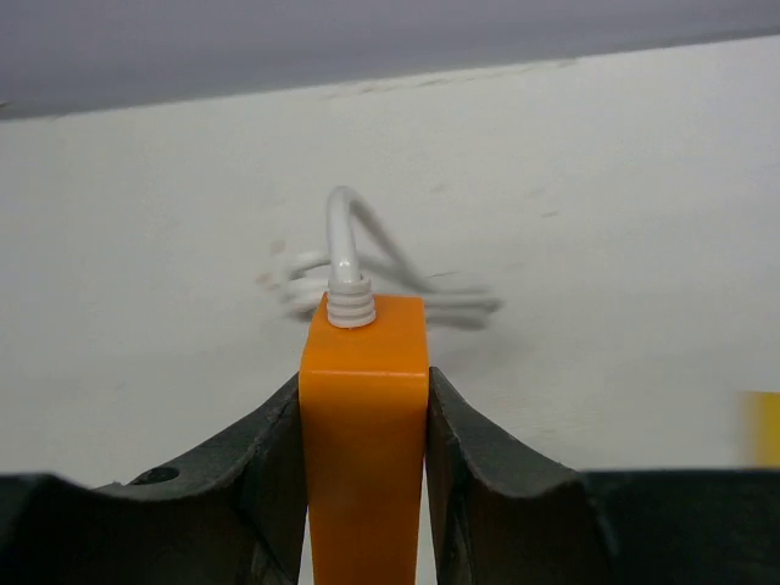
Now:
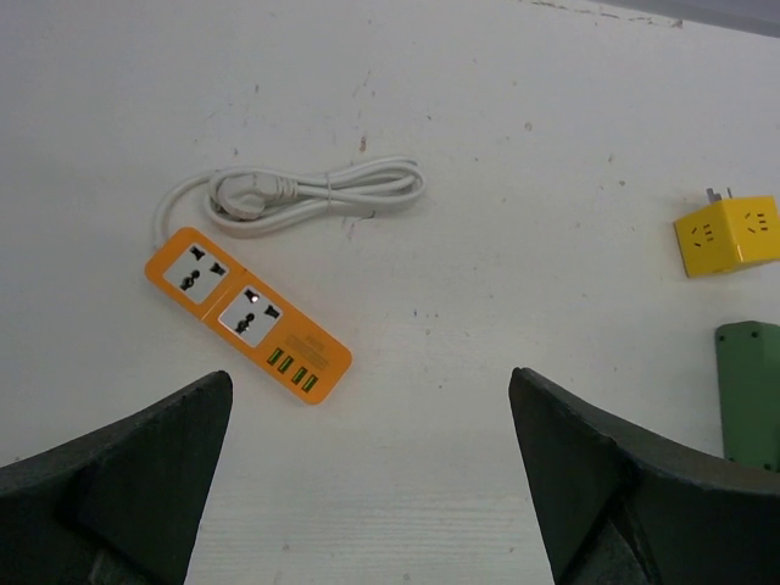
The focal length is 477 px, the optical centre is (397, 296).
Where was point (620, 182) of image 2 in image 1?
[572, 211]
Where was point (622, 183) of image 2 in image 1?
[574, 212]
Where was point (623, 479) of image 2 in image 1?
on the gripper
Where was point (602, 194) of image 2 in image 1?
[554, 228]
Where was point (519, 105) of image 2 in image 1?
[447, 168]
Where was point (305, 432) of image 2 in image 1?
hidden
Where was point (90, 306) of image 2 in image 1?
[44, 452]
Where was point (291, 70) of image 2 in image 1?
[224, 194]
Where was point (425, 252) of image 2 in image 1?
hidden
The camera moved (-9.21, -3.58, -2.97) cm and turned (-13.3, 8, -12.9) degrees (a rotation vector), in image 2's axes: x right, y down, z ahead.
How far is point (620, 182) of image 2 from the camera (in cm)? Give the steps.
In image 1: (572, 211)
Lens distortion: small
With the camera's turn undone = (572, 211) rotated by (13.3, -8, 12.9) degrees = (535, 133)
Shift in x = 535 - 620 = -85 px
Pixels from centre = 535 - 397 = 138 px
Depth = (focal length * move right - pixels from centre * move ahead) / shift = (477 * (-9.21) - 138 * (-2.97)) / (-85) = (-4393.17 - (-409.86)) / (-85) = -3983.31 / (-85) = 46.9 cm
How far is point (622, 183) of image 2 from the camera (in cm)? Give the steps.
In image 1: (574, 212)
Lens distortion: small
With the camera's turn undone = (574, 212) rotated by (13.3, -8, 12.9) degrees = (537, 135)
Shift in x = 537 - 622 = -85 px
Pixels from centre = 537 - 397 = 140 px
Depth = (focal length * move right - pixels from centre * move ahead) / shift = (477 * (-9.21) - 140 * (-2.97)) / (-85) = (-4393.17 - (-415.8)) / (-85) = -3977.37 / (-85) = 46.8 cm
